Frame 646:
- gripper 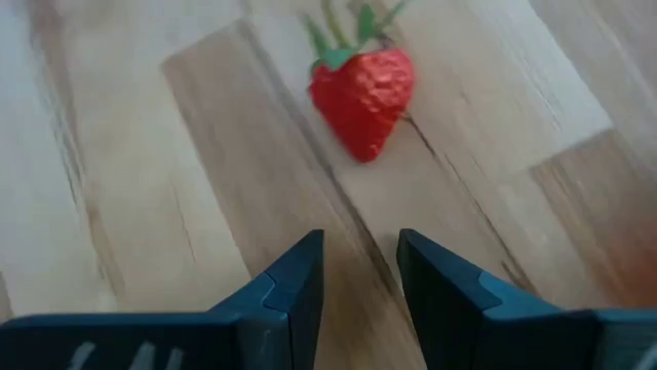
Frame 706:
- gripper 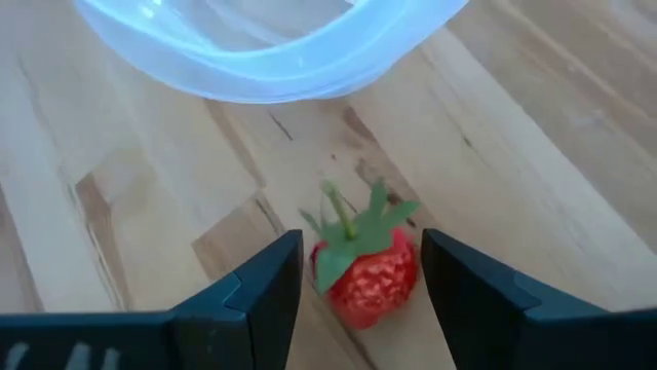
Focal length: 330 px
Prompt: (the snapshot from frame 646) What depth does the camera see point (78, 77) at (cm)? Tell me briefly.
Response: About 13.3 cm from the camera.

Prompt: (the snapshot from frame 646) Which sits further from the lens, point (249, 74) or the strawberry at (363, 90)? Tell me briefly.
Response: Point (249, 74), I'd say.

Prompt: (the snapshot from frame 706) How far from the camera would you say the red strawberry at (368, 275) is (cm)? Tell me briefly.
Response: About 10.4 cm.

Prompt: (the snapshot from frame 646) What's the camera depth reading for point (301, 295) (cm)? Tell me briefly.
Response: Looks like 6.7 cm.

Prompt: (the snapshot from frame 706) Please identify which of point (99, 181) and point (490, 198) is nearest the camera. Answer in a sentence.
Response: Point (490, 198) is nearer the lens.

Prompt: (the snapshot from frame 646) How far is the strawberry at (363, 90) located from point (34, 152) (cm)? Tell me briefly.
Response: 13.2 cm

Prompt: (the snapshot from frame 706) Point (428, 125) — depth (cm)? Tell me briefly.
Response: Roughly 11.7 cm from the viewpoint.

